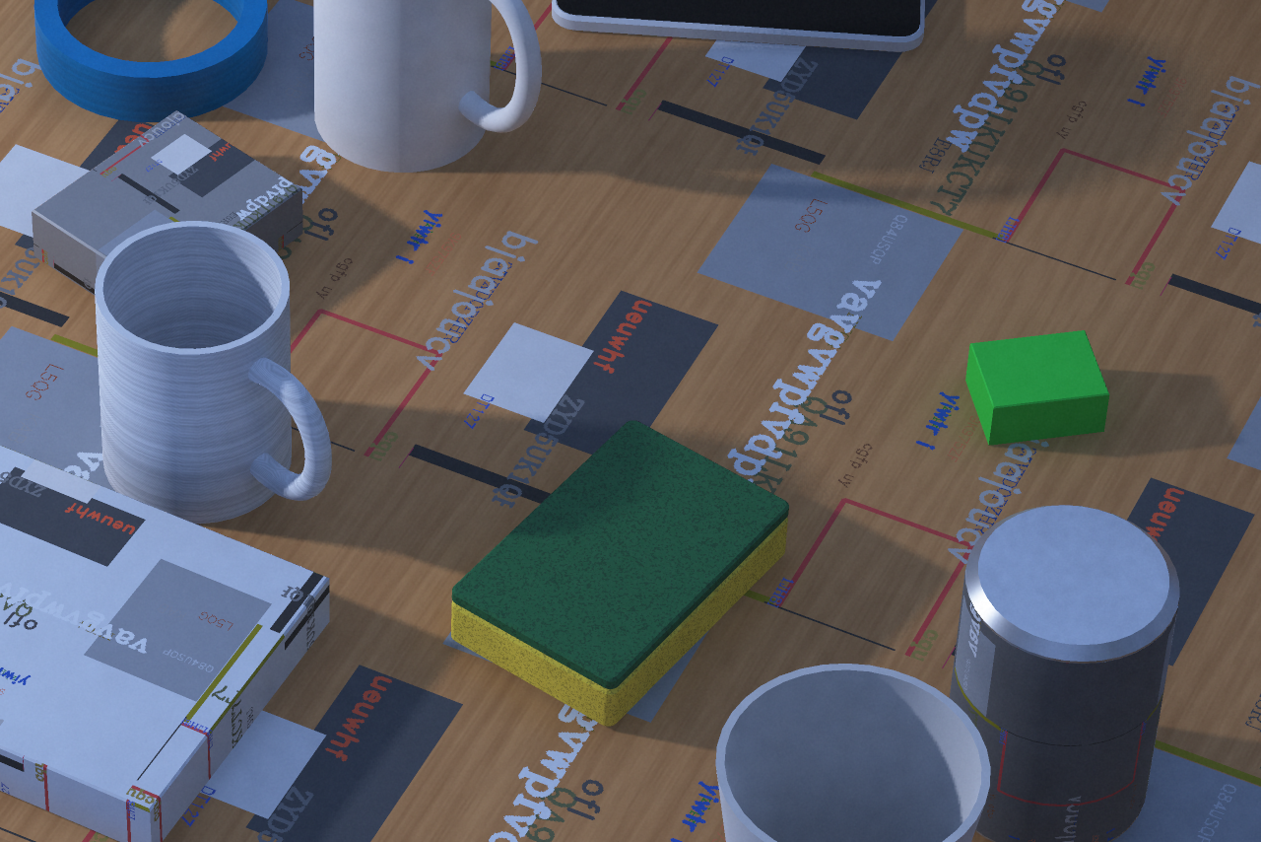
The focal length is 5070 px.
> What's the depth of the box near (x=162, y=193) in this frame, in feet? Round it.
7 feet
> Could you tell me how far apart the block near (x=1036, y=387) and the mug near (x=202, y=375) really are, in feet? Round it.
1 foot
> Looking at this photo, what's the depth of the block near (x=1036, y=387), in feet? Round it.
6 feet
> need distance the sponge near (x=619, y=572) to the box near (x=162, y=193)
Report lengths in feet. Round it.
1 foot
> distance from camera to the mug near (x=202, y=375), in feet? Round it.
6 feet
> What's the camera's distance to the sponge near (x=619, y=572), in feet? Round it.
6 feet
